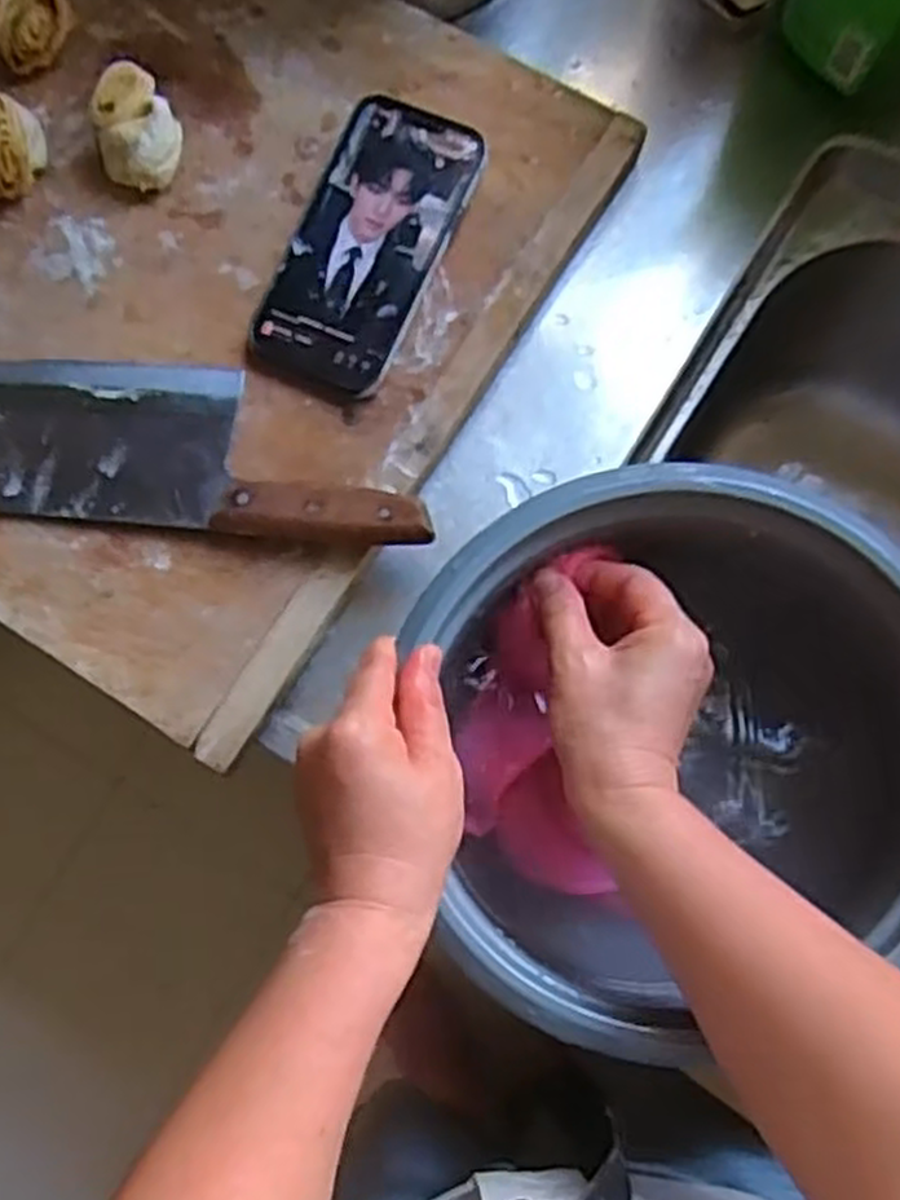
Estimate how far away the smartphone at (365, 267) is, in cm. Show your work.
Edges: (434, 114), (302, 388)
True size across the line of sight ~ 17.1 cm
Apparent size = sqrt((434 - 302)**2 + (388 - 114)**2) = 304 px
Focal length ~ 970 px
Depth = focal length * true size / apparent size = 970 * 17.1 / 304 = 54.6 cm
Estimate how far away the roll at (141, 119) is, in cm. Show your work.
Edges: (121, 59), (150, 195)
True size across the line of sight ~ 8.0 cm
Apparent size = sqrt((150 - 121)**2 + (195 - 59)**2) = 139 px
Depth = focal length * true size / apparent size = 970 * 8.0 / 139 = 55.8 cm
